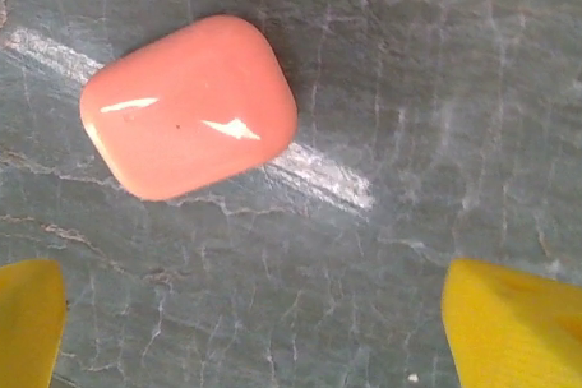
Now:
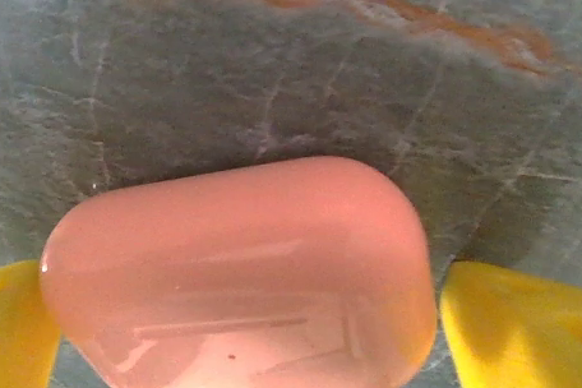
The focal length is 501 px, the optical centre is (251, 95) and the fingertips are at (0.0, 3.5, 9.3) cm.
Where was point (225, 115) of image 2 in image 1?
[169, 13]
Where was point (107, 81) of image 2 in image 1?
[110, 5]
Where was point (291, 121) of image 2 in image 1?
[202, 11]
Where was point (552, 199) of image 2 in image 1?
[353, 34]
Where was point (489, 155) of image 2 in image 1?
[307, 11]
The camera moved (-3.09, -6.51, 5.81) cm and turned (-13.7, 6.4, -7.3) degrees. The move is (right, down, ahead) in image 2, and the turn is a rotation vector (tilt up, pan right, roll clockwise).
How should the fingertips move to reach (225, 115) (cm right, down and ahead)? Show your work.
Same point in image 1: (169, 13)
Lens distortion: small
Without the rotation = (169, 13) rotated by (13.7, -6.4, 7.3) degrees = (122, -136)
Disparity in y = -136 − 115 = -251 px
Pixels from centre = -136 − 95 = -231 px
Depth = (focal length × move down − pixels from centre × move ahead) / disparity = (501 × (-6.51) − (-231) × 5.81) / (-251) = (-3261.51 − (-1342.11)) / (-251) = -1919.4 / (-251) = 7.6 cm
Right of the camera = (x − centre x) × depth / focal length = (225 − 251) × 7.6 / 501 = -0.4 cm
Down from the camera = (y − centre y) × depth / focal length = (115 − 95) × 7.6 / 501 = 0.3 cm
From the fingertips = (right, down, depth) − fingertips = (-0.4, 0.3, 7.6) − (0.0, 3.5, 9.3) = (-0.4, -3.2, -1.7) cm
Between the fingers? no
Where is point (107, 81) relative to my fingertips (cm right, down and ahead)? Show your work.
Same point in image 1: (110, 5)
Lens distortion: small
Without the rotation = (110, 5) rotated by (13.7, -6.4, 7.3) degrees = (55, -157)
Disparity in y = -157 − 81 = -238 px
Pixels from centre = -157 − 95 = -252 px
Depth = (focal length × move down − pixels from centre × move ahead) / disparity = (501 × (-6.51) − (-252) × 5.81) / (-238) = (-3261.51 − (-1464.12)) / (-238) = -1797.39 / (-238) = 7.6 cm
Right of the camera = (x − centre x) × depth / focal length = (107 − 251) × 7.6 / 501 = -2.2 cm
Down from the camera = (y − centre y) × depth / focal length = (81 − 95) × 7.6 / 501 = -0.2 cm
From the fingertips = (right, down, depth) − fingertips = (-2.2, -0.2, 7.6) − (0.0, 3.5, 9.3) = (-2.2, -3.7, -1.7) cm
Between the fingers? no
